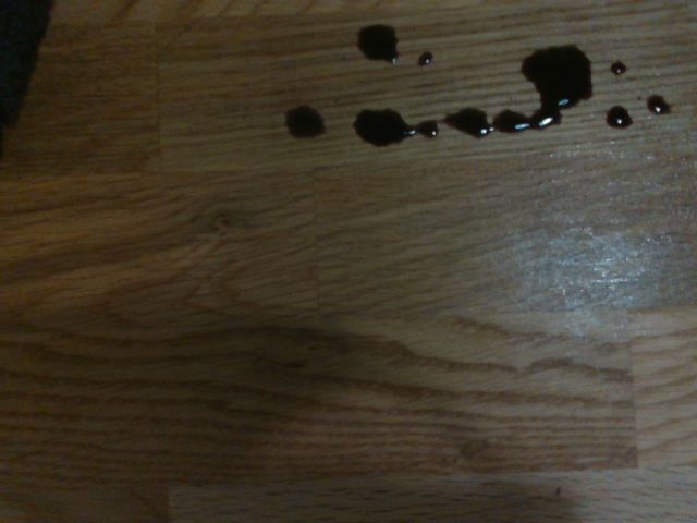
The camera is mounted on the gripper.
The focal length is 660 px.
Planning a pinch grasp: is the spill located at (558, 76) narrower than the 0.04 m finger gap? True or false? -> true
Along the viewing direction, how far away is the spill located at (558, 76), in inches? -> Its depth is about 8.2 in.
